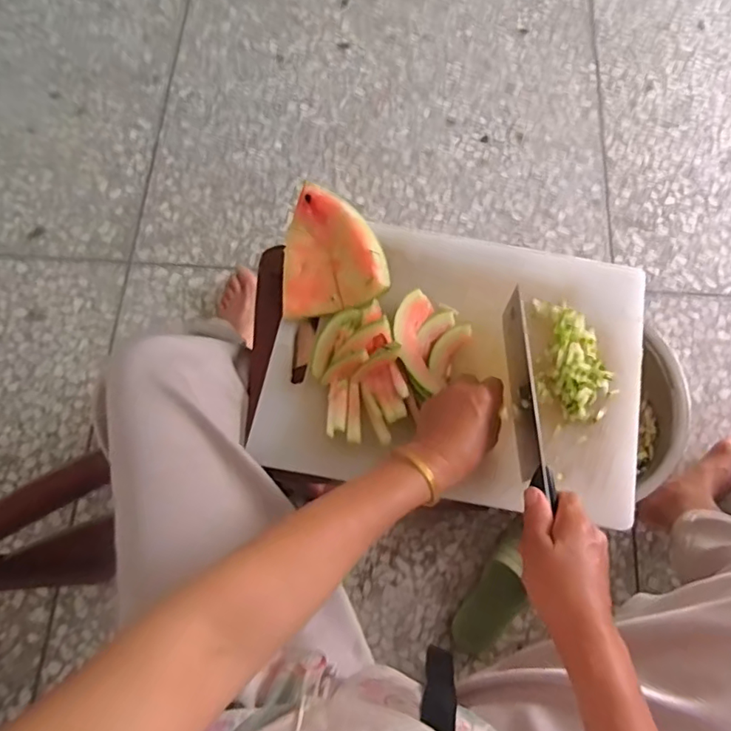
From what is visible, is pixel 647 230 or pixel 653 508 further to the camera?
pixel 647 230

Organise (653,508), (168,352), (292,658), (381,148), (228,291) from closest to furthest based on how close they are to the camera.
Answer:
(292,658) < (168,352) < (653,508) < (228,291) < (381,148)

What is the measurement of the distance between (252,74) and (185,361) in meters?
0.973

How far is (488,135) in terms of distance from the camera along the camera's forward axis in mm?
1193

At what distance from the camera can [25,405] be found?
1076mm

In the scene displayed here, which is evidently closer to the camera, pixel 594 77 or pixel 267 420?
pixel 267 420

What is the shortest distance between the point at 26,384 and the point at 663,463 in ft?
3.651

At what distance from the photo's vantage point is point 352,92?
125.5cm

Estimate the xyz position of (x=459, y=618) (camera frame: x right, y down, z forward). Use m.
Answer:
(0.152, 0.400, 0.869)

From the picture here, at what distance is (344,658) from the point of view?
56.1 centimetres

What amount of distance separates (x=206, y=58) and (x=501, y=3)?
2.295 feet

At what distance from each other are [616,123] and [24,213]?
124.6 cm

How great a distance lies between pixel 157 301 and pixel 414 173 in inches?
22.47

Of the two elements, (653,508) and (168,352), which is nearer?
(168,352)

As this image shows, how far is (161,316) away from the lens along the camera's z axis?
1111mm

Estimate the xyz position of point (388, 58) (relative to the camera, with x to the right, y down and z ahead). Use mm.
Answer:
(60, -696, 1286)

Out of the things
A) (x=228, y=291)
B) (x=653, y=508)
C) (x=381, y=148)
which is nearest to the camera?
(x=653, y=508)

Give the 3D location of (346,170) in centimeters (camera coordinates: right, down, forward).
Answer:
(-3.2, -40.3, 117.9)

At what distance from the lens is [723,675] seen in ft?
1.418

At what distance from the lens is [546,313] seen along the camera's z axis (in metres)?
0.587

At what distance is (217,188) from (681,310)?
3.143ft

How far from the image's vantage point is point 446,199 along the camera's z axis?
1.147 meters

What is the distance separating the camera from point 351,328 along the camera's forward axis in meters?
0.590
